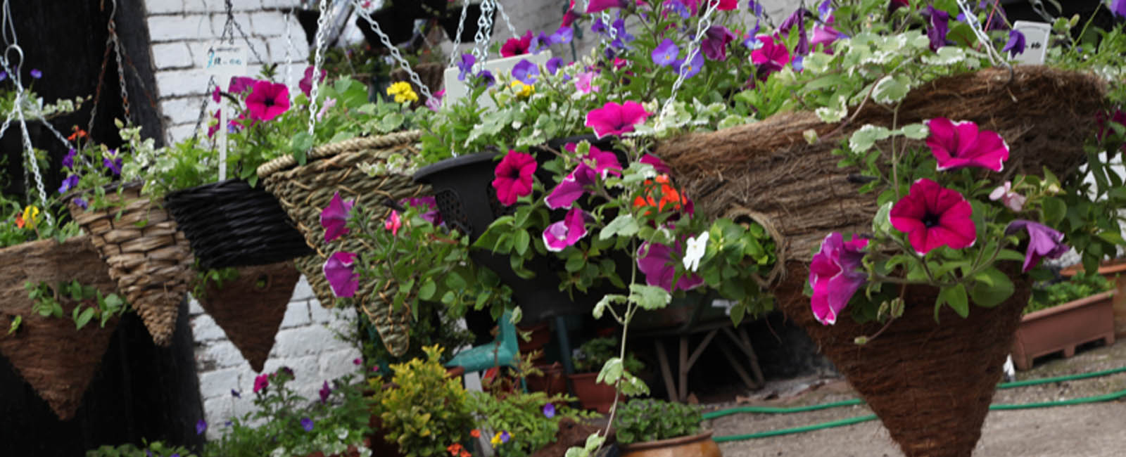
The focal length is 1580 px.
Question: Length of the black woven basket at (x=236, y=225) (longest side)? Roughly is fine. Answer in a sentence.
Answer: I'd say 28 centimetres.

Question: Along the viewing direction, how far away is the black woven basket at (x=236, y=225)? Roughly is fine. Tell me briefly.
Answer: 283 centimetres, roughly.

